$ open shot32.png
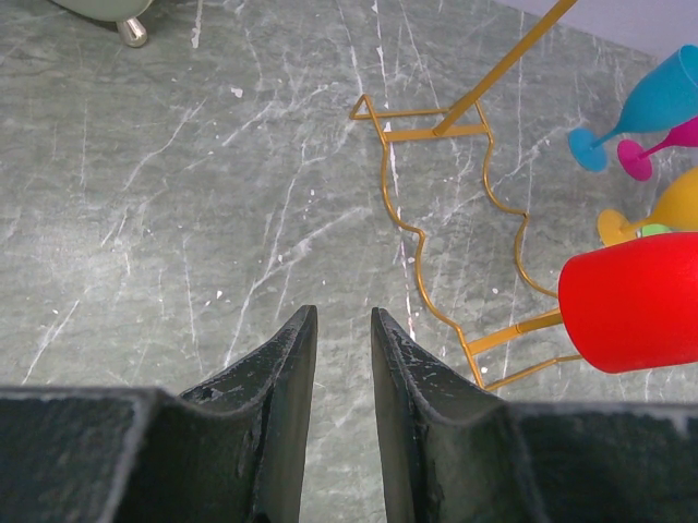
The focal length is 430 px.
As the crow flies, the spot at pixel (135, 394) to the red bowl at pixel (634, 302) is 27.6 cm.
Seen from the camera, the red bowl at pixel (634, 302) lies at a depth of 24.3 cm.
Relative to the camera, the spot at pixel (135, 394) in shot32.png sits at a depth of 3.5 cm.
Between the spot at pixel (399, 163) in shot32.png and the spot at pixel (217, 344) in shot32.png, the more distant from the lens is the spot at pixel (399, 163) in shot32.png.
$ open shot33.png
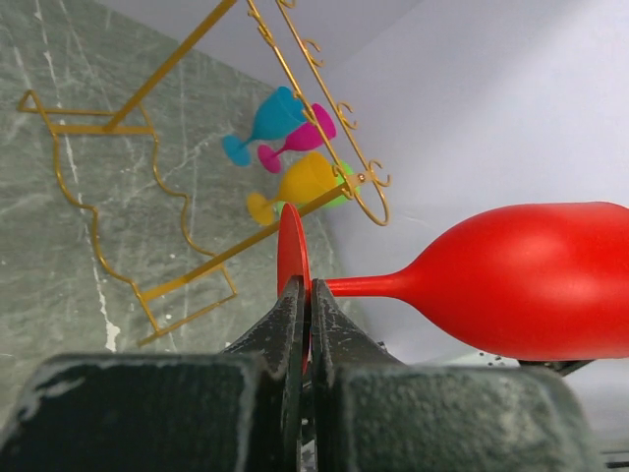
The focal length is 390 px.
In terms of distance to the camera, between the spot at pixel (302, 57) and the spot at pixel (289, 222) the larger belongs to the spot at pixel (302, 57).
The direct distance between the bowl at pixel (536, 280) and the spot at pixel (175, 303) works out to 49.1 cm.
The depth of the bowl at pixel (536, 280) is 15.9 cm.
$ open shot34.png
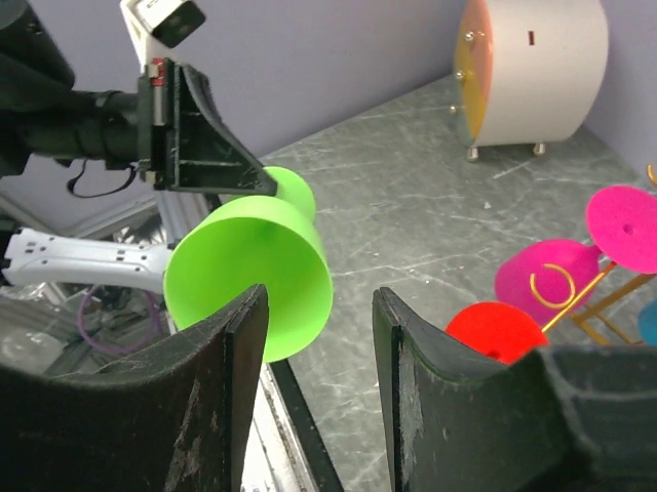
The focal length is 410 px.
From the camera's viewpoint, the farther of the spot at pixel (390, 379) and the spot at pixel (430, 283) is the spot at pixel (430, 283).
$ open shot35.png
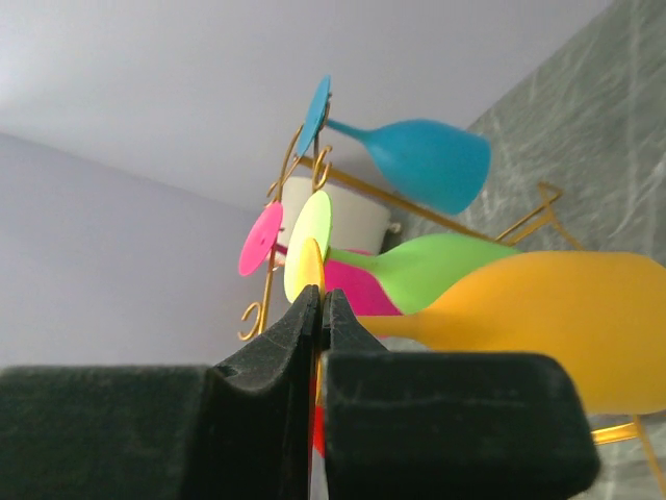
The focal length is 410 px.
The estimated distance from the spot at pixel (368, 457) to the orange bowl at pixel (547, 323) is 16.9 cm.
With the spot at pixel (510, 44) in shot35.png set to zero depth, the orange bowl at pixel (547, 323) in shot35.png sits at -42.5 cm.
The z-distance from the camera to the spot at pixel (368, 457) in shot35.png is 3.0 cm.
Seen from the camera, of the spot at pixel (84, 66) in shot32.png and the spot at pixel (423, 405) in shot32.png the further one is the spot at pixel (84, 66) in shot32.png.
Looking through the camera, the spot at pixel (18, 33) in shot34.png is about 26.7 cm away.
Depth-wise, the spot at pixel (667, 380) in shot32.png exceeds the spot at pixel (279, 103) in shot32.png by 8.7 cm.
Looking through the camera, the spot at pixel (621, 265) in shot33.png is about 15.9 cm away.
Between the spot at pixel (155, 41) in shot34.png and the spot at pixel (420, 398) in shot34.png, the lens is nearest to the spot at pixel (420, 398) in shot34.png.
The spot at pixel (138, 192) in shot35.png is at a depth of 94.1 cm.
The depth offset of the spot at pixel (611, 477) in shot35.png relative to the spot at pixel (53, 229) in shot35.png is -46.2 cm.
